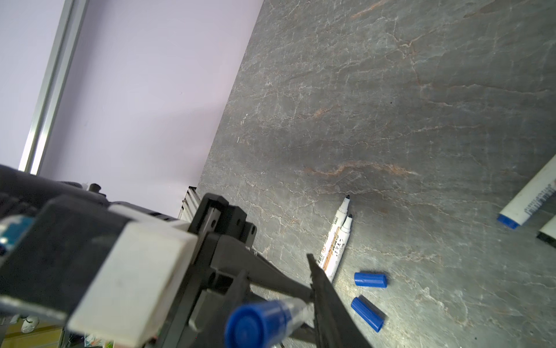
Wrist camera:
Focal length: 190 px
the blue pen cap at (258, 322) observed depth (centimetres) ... 7
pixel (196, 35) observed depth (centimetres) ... 58
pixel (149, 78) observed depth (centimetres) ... 56
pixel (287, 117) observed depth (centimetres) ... 41
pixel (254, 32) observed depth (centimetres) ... 63
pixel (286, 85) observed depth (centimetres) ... 44
